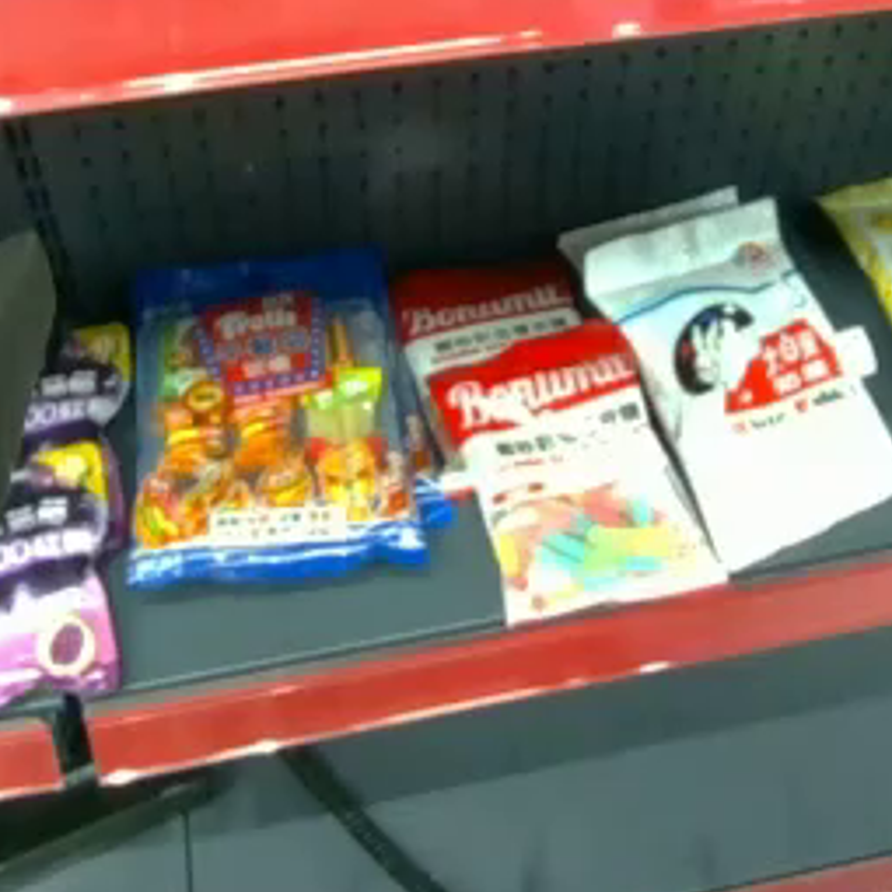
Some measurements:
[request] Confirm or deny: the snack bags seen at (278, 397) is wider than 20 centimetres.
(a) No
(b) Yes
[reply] (a) No
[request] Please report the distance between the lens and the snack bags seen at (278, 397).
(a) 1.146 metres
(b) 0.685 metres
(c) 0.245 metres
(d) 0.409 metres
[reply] (b) 0.685 metres
